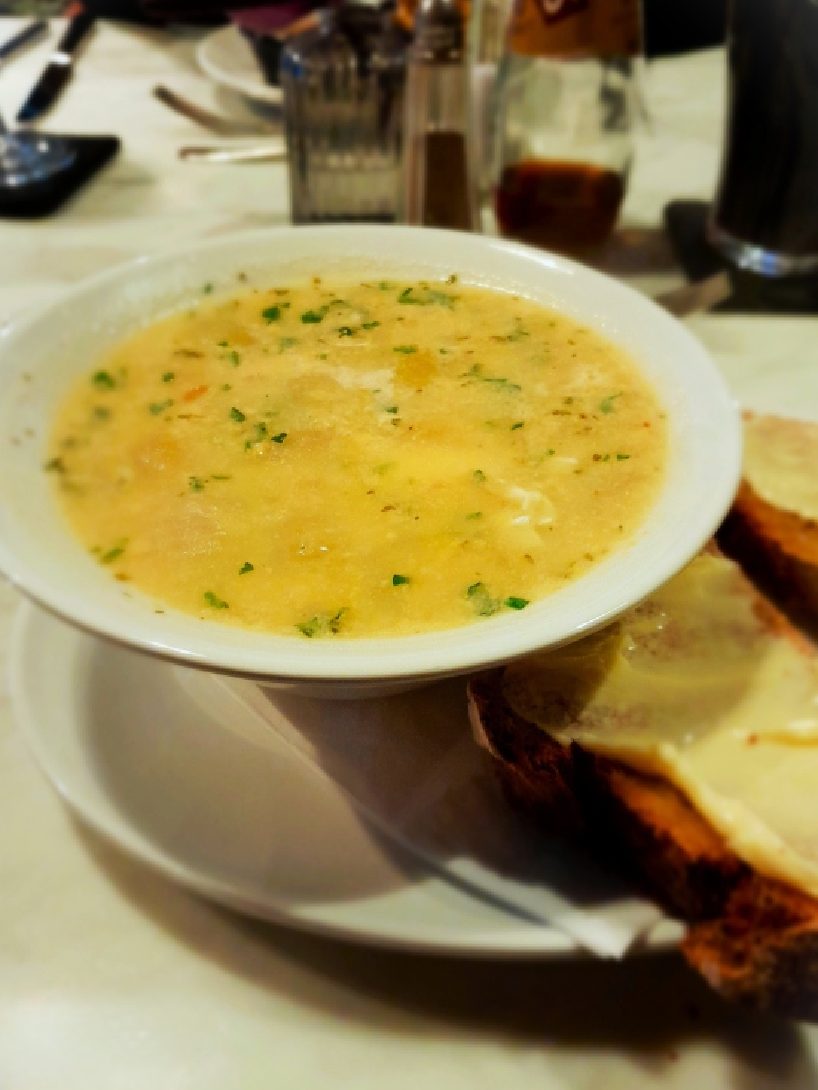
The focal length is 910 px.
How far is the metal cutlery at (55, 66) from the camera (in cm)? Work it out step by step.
Edges: (88, 12), (28, 122)
Physical size ≈ 10.4 cm
Apparent size = √((88 − 28)² + (122 − 12)²) = 125 px
Distance = focal length × physical size ÷ apparent size = 910 × 10.4 ÷ 125 = 75.7 cm
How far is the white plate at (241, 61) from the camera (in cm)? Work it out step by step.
Edges: (224, 27), (277, 105)
Physical size ≈ 7.5 cm
Apparent size = √((277 − 224)² + (105 − 27)²) = 94 px
Distance = focal length × physical size ÷ apparent size = 910 × 7.5 ÷ 94 = 72.6 cm
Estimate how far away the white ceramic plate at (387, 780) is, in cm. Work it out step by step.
Edges: (75, 814), (679, 928)
Physical size ≈ 14.1 cm
Apparent size = √((679 − 75)² + (928 − 814)²) = 615 px
Distance = focal length × physical size ÷ apparent size = 910 × 14.1 ÷ 615 = 20.9 cm
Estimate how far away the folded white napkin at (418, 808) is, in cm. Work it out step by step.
Edges: (239, 678), (617, 956)
Physical size ≈ 10.9 cm
Apparent size = √((617 − 239)² + (956 − 678)²) = 469 px
Distance = focal length × physical size ÷ apparent size = 910 × 10.9 ÷ 469 = 21.1 cm
